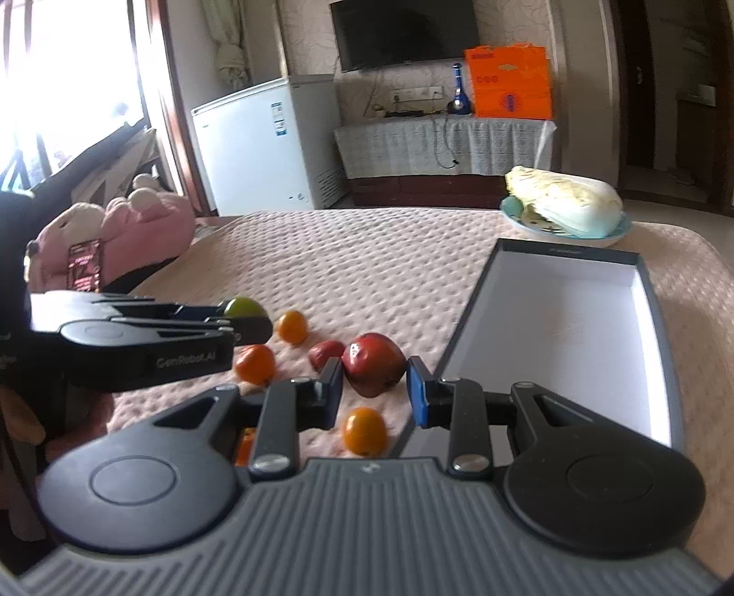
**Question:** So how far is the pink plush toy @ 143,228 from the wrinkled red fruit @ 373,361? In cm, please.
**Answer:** Best guess: 57.2 centimetres.

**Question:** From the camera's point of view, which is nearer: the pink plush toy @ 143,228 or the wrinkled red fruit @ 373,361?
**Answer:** The wrinkled red fruit is nearer.

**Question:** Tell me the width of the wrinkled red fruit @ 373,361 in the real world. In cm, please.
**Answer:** Approximately 2.5 centimetres.

